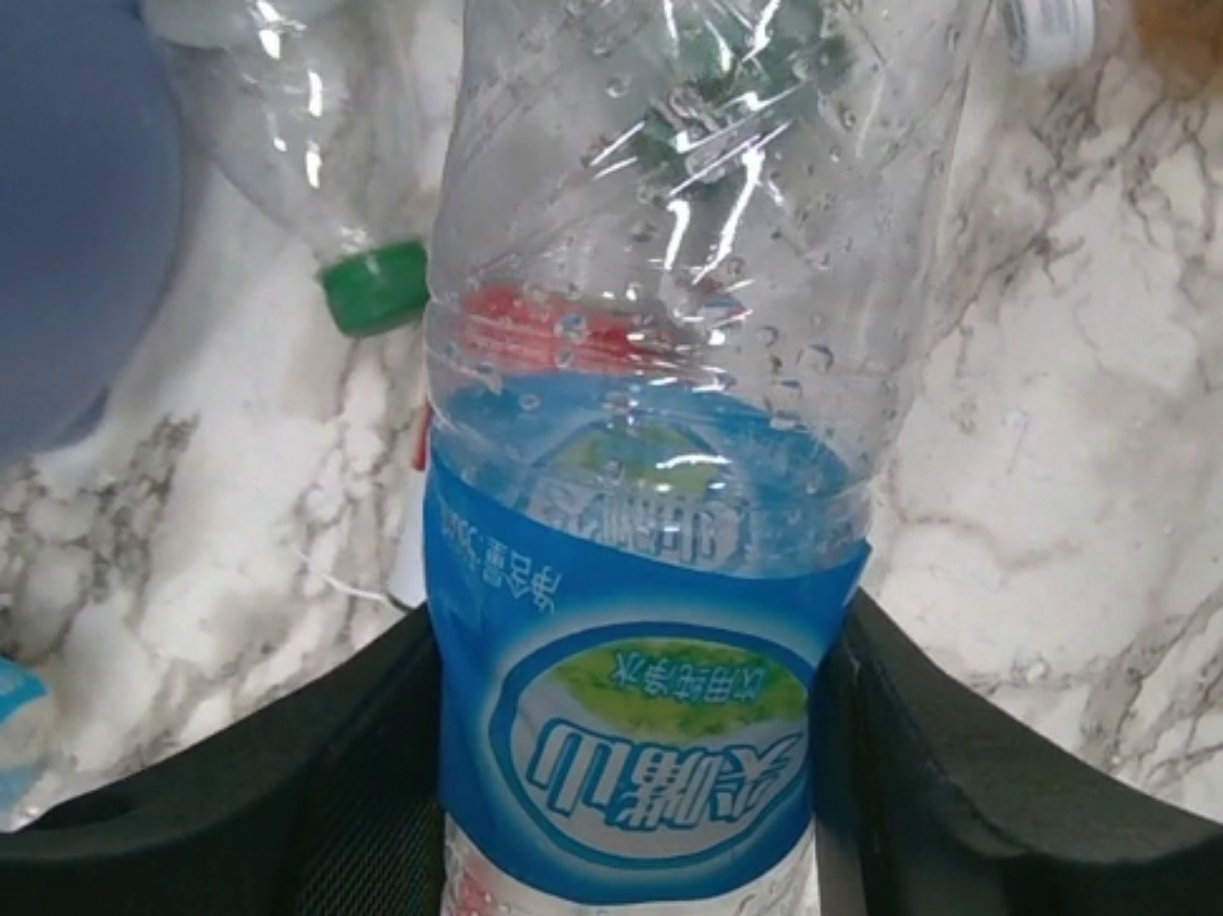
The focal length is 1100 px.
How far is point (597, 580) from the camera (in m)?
0.108
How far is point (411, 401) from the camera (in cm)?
34.3
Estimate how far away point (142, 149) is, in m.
0.287
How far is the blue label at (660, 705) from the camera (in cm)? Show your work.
Actual size ≈ 4.0 cm
Endpoints: (443, 659), (807, 737)
Size in pixels = √((807 − 443)² + (737 − 659)²) = 372 px
Distance from the camera = focal length × actual size / size in pixels = 1100 × 4.0 / 372 = 11.8 cm
